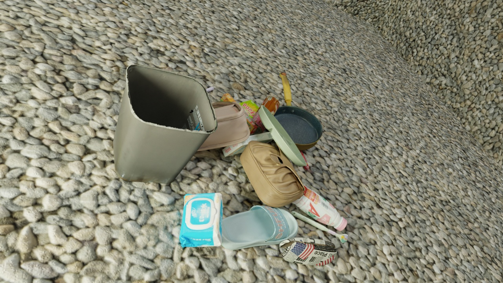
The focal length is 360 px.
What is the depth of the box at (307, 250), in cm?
92.5
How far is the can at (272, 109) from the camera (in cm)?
123.5
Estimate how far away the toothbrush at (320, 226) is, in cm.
105.1
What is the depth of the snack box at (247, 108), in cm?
117.0
